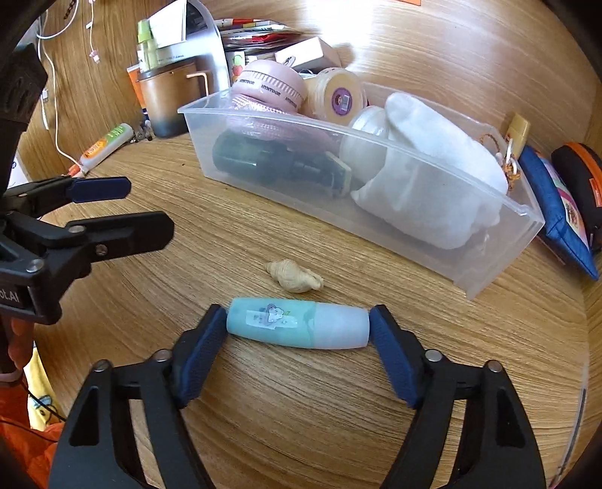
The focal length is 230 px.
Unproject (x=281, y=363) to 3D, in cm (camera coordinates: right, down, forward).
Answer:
(-0.7, 5.7, 10.6)

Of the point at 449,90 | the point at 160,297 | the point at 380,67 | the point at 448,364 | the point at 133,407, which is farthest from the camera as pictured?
the point at 380,67

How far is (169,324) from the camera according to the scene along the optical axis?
11.7cm

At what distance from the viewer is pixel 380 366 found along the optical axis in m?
0.103

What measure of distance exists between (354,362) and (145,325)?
123mm

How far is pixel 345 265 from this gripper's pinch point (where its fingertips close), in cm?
4.2

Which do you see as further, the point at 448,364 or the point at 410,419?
the point at 410,419

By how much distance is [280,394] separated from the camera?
0.316ft

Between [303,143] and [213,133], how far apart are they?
0.261ft

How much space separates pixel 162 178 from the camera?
211mm

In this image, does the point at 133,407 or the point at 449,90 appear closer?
the point at 133,407

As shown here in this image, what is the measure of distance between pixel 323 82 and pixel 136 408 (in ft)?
0.868

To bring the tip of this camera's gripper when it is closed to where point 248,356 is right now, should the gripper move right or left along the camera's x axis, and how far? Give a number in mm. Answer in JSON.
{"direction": "left", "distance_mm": 26}

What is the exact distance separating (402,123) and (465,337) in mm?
127

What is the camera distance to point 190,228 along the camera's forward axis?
164 mm

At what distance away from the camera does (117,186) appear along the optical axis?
0.461ft

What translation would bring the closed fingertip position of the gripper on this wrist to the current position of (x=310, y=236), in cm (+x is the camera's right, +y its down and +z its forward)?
(0.8, -4.6, 2.9)

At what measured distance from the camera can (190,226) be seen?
0.165 metres

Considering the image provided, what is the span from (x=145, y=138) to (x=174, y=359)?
1.250ft

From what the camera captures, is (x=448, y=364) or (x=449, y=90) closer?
(x=448, y=364)

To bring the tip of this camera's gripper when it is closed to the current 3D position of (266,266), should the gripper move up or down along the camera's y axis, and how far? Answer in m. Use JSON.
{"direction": "up", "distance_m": 0.027}

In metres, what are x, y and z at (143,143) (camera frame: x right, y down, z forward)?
(-0.243, -0.168, 0.280)

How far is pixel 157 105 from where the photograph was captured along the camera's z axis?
23.4cm

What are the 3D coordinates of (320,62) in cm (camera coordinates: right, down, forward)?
(3.2, -25.3, 23.7)

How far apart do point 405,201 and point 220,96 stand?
0.607 feet

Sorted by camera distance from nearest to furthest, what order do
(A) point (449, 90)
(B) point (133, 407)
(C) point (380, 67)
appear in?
(B) point (133, 407)
(A) point (449, 90)
(C) point (380, 67)

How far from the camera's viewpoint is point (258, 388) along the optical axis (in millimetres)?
98
